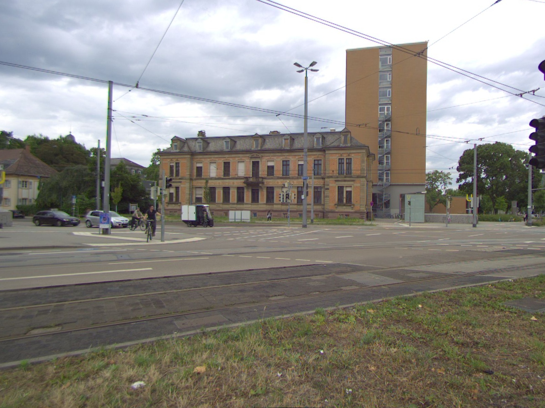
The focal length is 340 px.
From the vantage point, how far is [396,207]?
74365mm

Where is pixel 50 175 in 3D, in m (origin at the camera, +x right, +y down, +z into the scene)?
(-38.91, -4.77, 61.61)

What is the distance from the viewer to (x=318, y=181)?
172 ft

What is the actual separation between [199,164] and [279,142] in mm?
14513

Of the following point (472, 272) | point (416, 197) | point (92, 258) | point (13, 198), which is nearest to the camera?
point (472, 272)

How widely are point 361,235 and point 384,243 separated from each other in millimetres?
4124

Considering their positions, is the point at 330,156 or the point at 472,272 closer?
the point at 472,272

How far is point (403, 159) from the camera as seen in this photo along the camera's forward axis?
7380 cm

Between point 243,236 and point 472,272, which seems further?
point 243,236

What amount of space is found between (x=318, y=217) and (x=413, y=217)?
15.2 m

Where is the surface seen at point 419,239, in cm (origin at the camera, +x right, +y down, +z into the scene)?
(792, 182, 1763)

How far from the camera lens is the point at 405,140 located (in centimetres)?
7365

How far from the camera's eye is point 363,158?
53.9 meters

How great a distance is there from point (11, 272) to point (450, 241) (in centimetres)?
1689

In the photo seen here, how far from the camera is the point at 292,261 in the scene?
9297mm

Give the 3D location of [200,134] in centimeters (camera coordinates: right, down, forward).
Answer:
(-1302, -1212, 6199)

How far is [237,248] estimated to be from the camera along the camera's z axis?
42.3ft

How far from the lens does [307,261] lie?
9231 mm

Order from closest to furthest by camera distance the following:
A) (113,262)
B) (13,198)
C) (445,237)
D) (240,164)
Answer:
(113,262) < (445,237) < (240,164) < (13,198)

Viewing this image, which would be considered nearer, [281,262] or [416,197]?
[281,262]

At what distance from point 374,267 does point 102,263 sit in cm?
727

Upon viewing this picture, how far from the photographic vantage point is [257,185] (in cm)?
5584

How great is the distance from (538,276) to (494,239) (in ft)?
40.7
